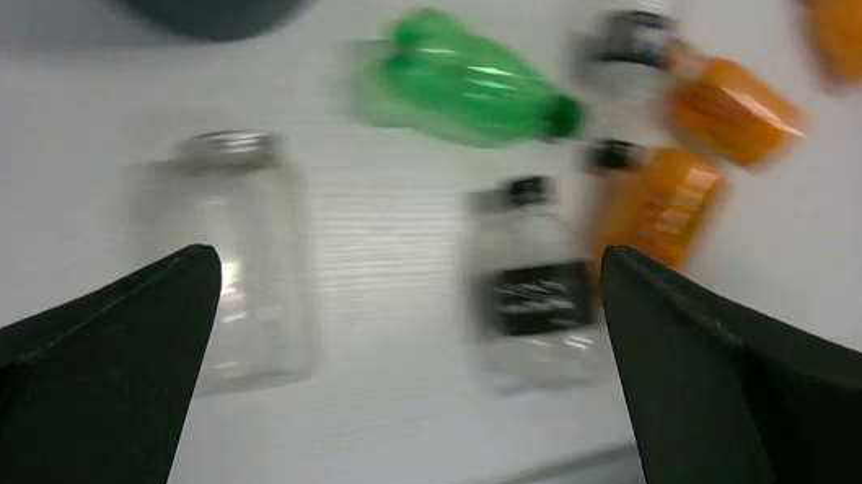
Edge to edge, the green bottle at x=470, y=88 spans 0.074 m.
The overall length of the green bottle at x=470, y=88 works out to 0.167 m.
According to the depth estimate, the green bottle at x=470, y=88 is 0.396 m from the camera.
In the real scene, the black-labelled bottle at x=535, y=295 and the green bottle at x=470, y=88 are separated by 0.132 m, point to point.
